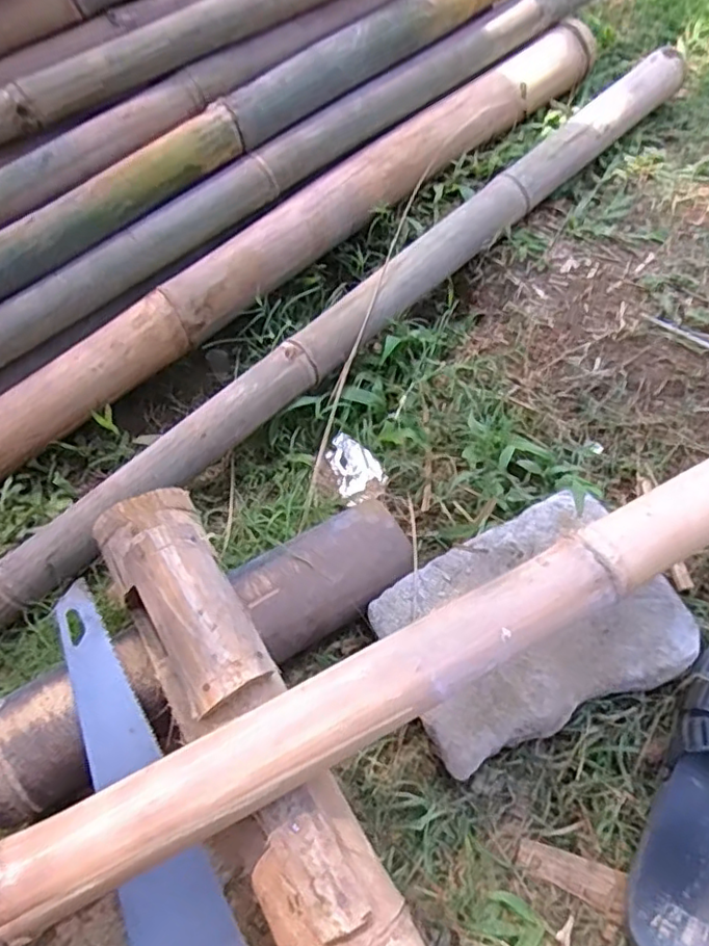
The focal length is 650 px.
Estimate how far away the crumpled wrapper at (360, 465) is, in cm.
77.7
